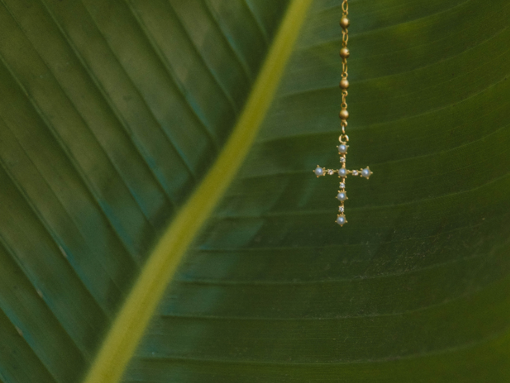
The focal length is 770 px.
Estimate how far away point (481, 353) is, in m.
0.219
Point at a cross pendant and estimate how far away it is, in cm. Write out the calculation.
Location: (343, 179)
Edges: (340, 227), (343, 144)
Apparent size = √((343 − 340)² + (227 − 144)²) = 83 px
True size ≈ 3.0 cm
Distance from the camera = focal length × true size / apparent size = 770 × 3.0 / 83 = 27.8 cm
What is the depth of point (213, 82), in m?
0.297
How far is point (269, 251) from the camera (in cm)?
28.4
